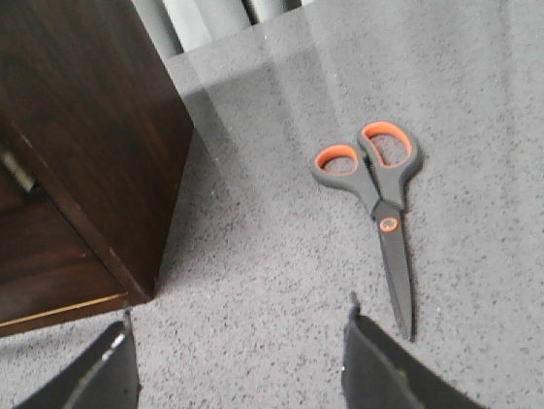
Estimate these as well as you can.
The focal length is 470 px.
the scissors @ (376, 180) offset left or right: Right by 103 mm
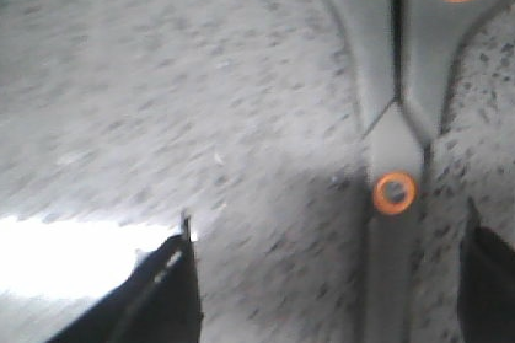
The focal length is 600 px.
the scissors @ (404, 22) offset left or right: Right by 22 mm
